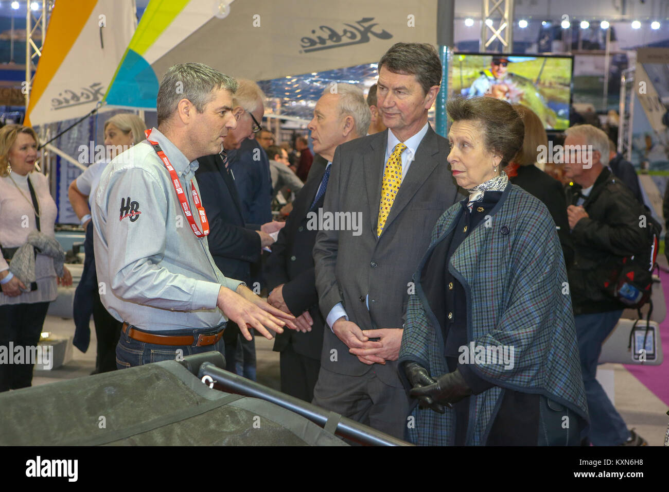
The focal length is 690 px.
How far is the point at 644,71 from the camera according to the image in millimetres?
11711

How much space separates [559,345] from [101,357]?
9.95 feet

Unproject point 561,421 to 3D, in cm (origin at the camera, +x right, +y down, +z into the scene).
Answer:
(64, 50, 194)

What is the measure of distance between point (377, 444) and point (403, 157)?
1.37 m

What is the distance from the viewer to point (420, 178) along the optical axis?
2412mm

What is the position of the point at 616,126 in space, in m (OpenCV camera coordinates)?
(7.38, -3.12, 18.00)

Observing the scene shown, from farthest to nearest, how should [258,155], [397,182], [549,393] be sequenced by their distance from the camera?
[258,155] > [397,182] > [549,393]

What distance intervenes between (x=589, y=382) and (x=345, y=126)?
7.19 ft

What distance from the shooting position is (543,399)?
194 cm

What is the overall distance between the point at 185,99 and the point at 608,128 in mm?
17376

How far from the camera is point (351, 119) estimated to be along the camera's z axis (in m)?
2.99

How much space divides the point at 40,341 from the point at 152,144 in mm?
3873

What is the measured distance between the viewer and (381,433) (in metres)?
1.37

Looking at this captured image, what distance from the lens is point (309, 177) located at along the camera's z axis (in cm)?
305

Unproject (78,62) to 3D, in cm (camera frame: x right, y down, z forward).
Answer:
(-201, -145, 542)

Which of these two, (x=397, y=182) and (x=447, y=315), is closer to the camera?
(x=447, y=315)

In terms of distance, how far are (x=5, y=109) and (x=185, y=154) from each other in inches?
684

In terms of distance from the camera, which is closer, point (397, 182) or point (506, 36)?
point (397, 182)

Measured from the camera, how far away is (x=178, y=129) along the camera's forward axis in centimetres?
210

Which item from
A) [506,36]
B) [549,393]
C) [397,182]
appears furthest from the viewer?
[506,36]

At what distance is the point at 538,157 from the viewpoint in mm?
3299

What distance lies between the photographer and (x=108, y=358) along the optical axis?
414 cm
